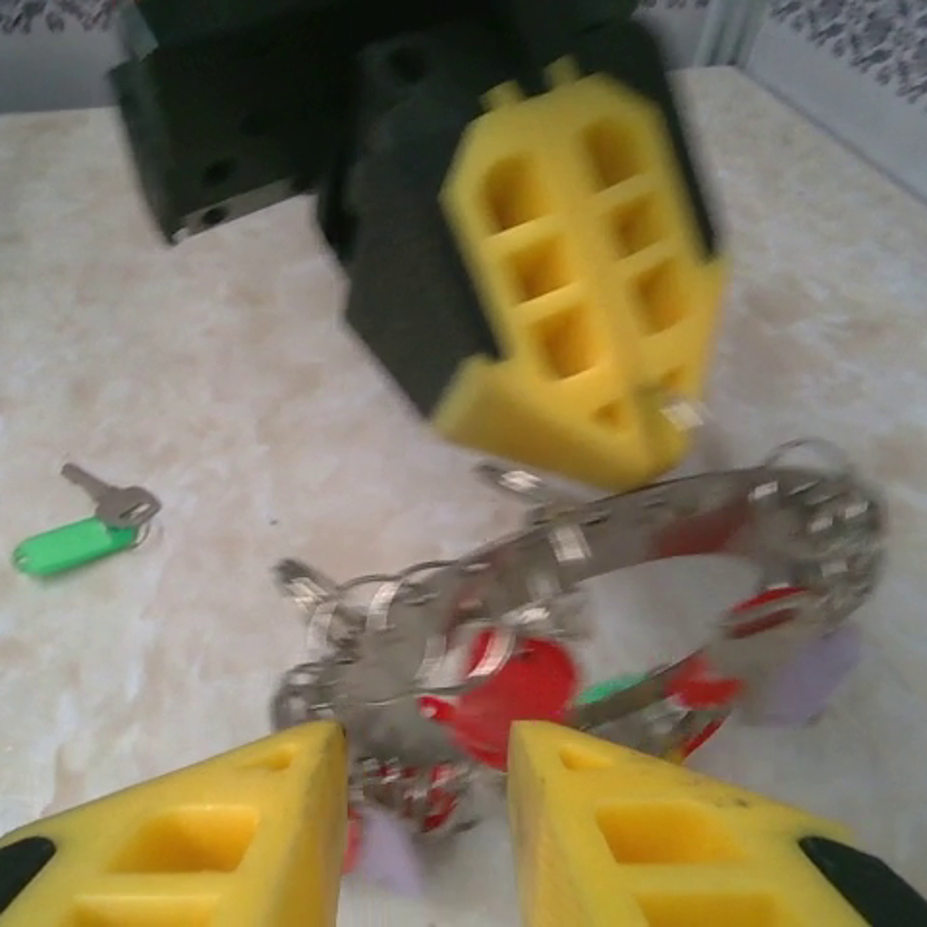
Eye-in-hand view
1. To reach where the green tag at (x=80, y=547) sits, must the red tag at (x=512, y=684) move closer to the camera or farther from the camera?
farther
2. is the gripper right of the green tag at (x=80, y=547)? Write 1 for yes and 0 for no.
1
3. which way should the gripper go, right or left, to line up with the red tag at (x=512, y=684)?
right
